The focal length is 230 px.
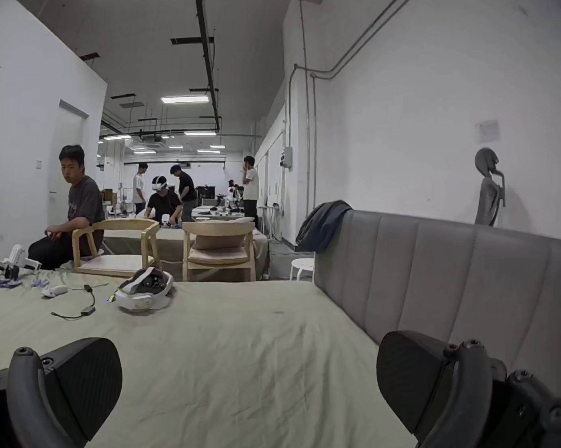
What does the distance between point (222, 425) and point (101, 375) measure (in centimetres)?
37.9

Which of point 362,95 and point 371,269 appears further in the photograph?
point 362,95

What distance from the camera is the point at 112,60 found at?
13.763 feet

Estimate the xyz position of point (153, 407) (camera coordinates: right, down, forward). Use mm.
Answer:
(-230, 360, 296)

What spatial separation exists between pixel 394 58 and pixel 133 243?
3.444 m

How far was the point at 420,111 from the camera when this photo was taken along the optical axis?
1828 millimetres

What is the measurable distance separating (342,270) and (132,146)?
26.789 feet

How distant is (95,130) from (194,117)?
482.2cm

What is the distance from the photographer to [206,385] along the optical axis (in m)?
0.397

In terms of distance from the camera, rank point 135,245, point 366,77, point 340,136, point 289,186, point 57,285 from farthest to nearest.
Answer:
point 289,186 > point 340,136 > point 366,77 > point 135,245 > point 57,285

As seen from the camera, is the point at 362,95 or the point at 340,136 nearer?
the point at 362,95

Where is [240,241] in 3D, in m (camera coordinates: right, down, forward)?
(-0.329, 0.150, 1.863)

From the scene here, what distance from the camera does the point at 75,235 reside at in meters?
1.036

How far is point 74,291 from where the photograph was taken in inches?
26.44

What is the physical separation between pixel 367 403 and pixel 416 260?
0.331 m

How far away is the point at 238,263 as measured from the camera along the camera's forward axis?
1.706m

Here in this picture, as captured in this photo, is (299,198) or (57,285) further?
(299,198)

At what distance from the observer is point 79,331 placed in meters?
0.446

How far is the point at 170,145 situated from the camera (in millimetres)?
6723

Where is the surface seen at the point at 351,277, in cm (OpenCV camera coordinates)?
(25.0, 18.3, 76.2)

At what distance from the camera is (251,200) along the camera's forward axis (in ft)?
14.771

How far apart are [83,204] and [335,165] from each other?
3.565 metres

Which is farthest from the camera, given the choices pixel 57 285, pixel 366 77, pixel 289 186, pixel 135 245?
pixel 289 186
